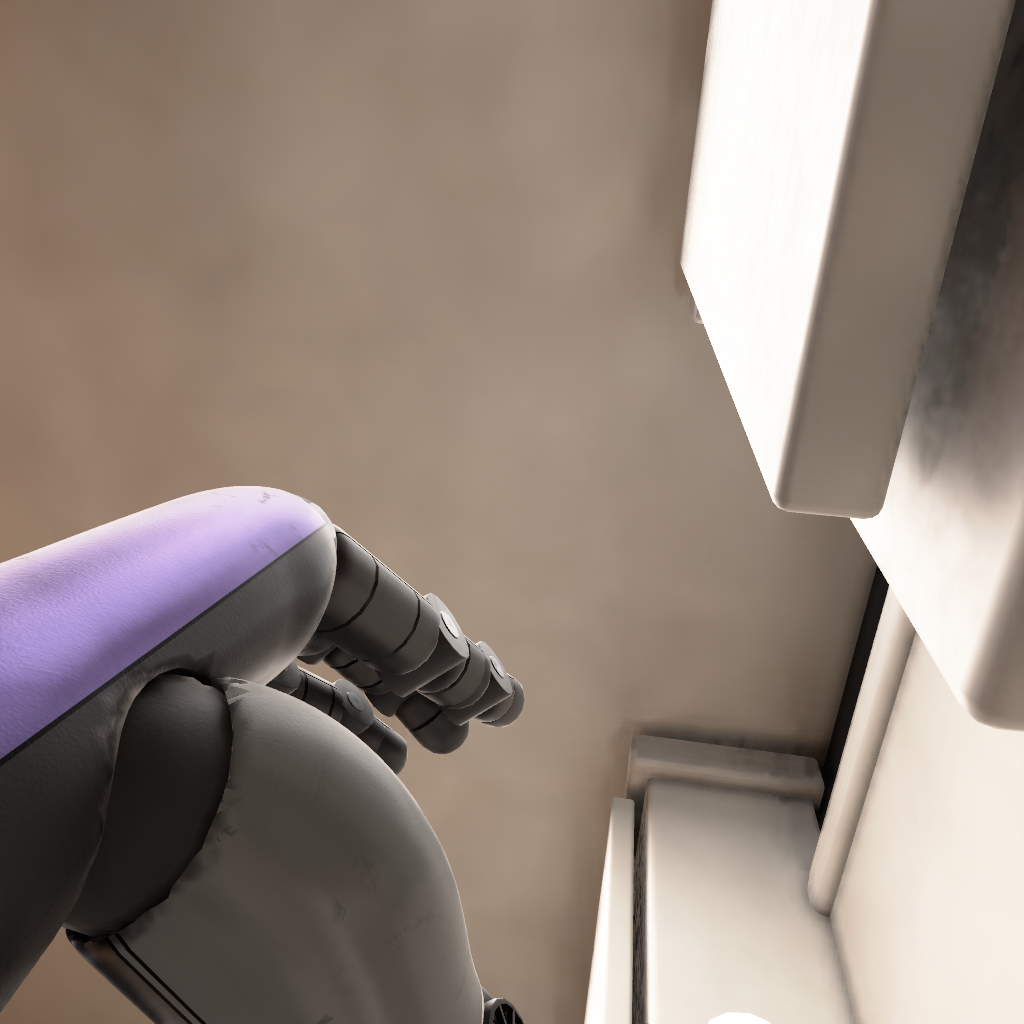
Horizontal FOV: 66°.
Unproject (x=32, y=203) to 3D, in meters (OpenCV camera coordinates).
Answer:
(-0.979, -0.630, 1.593)

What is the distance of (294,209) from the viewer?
1.519 meters

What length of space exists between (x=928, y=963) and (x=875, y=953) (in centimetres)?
19.8

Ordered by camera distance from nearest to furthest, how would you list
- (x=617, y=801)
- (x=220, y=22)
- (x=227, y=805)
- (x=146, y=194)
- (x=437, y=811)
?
(x=227, y=805)
(x=220, y=22)
(x=146, y=194)
(x=617, y=801)
(x=437, y=811)

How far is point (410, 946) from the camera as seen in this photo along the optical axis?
0.127 meters

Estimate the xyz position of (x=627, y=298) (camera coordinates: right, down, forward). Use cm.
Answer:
(22.1, -40.8, 149.2)

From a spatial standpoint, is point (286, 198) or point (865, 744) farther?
point (286, 198)

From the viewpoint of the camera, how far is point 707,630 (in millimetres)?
1756

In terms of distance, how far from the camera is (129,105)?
4.878 ft

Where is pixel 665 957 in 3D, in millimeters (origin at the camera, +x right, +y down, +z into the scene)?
(265, 770, 1349)

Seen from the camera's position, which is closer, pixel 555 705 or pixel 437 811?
pixel 555 705

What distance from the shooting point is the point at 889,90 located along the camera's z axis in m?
0.289

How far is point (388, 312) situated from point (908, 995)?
4.672 feet

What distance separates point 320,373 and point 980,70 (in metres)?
1.487

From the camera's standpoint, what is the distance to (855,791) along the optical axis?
1319 mm

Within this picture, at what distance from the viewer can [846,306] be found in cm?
32.1

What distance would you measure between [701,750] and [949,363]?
5.096ft

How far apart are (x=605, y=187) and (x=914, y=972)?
1327 millimetres

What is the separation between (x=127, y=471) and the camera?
71.55 inches

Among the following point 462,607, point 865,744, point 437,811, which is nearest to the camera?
point 865,744

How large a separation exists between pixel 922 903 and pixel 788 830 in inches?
22.37

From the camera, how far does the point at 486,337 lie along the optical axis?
156.3 centimetres

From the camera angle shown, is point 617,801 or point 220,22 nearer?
point 220,22
